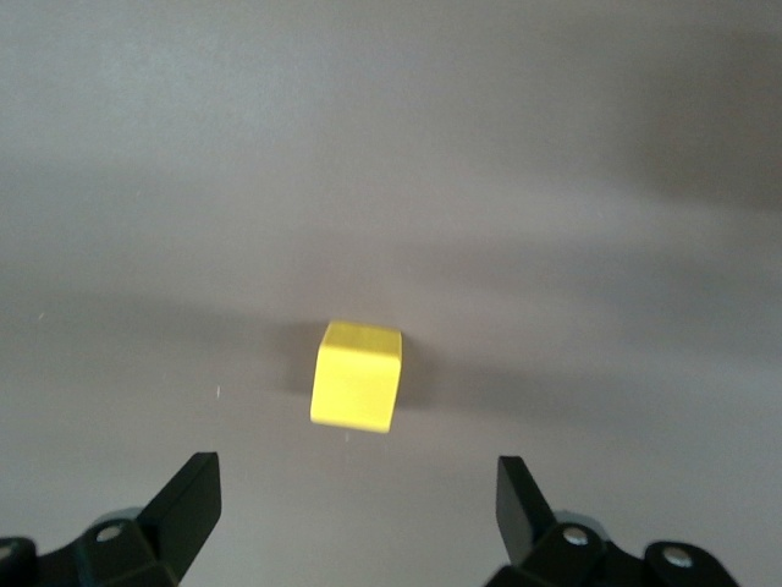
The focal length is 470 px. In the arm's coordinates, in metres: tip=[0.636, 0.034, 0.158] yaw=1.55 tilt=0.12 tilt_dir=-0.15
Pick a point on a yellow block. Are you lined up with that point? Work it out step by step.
Yellow block: pixel (357, 376)
Where the gripper would land: (377, 342)
Error right in the picture ≈ -0.012 m
Error up in the picture ≈ -0.015 m
Picture right, in the arm's axes = (cos(yaw), sin(yaw)) = (cos(1.55), sin(1.55)) = (0.021, 1.000)
Picture up, in the arm's axes = (-sin(yaw), cos(yaw)) = (-1.000, 0.021)
Move = error right · picture right + error up · picture up = -0.012 · (0.021, 1.000) + (-0.015) · (-1.000, 0.021) = (0.015, -0.012) m
New position = tip + move = (0.636, 0.034) + (0.015, -0.012) = (0.651, 0.022) m
Length of the move = √(0.015² + (-0.012)²) = 0.019 m
Lined up (within 0.02 m)? 0.019 < 0.02, so yes
